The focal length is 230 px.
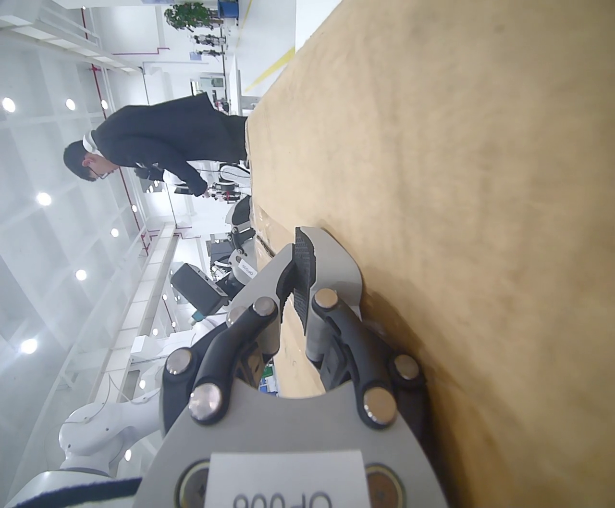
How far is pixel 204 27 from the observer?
479.4 centimetres

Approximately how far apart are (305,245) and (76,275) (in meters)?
6.309

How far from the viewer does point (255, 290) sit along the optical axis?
96 millimetres

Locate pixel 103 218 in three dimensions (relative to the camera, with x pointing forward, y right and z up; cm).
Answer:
(526.9, -459.1, 59.0)

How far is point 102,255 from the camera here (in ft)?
16.949

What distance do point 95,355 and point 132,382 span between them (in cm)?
97.9

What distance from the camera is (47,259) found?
12.669 feet

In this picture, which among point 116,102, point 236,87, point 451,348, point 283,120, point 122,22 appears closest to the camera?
point 451,348

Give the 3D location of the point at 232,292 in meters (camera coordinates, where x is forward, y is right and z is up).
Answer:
(0.354, -0.102, -0.074)

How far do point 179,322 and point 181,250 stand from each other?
2.042 meters

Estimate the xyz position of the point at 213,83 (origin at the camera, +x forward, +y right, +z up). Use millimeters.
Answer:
(5762, -2199, 4111)

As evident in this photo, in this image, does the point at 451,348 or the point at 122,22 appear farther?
the point at 122,22

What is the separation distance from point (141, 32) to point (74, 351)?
6.974m

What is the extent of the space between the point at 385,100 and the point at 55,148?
639.7cm

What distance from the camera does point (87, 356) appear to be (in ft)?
14.670

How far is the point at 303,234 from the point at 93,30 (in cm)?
781.1

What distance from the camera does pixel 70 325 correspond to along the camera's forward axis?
13.863 feet

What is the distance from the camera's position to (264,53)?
322.0 cm

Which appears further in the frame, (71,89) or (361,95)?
(71,89)

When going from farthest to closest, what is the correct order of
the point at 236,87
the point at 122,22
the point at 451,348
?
the point at 122,22, the point at 236,87, the point at 451,348

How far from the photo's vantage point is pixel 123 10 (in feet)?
14.556

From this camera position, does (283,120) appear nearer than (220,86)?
Yes

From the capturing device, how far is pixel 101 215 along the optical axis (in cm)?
519.8
